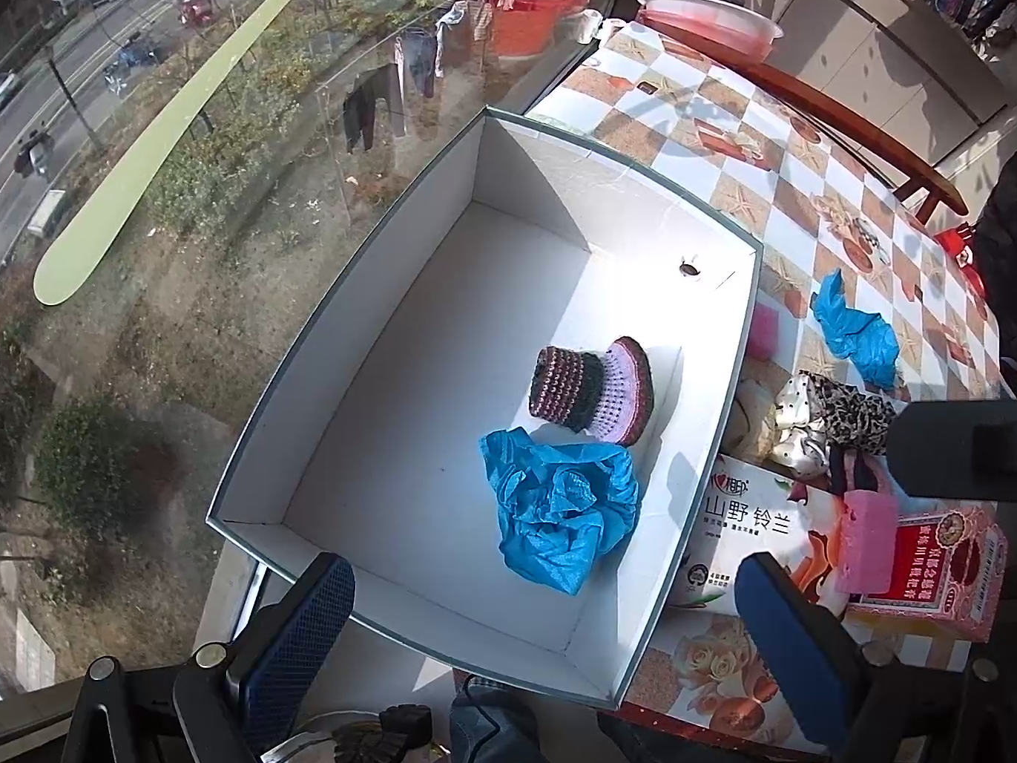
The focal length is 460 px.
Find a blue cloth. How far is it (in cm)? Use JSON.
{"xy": [569, 502], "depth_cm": 23.7}
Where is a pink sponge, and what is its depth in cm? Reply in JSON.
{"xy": [870, 515], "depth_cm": 23.8}
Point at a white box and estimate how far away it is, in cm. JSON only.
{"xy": [532, 237], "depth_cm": 32.6}
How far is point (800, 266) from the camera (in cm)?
38.7
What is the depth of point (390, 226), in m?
0.212
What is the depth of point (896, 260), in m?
0.437
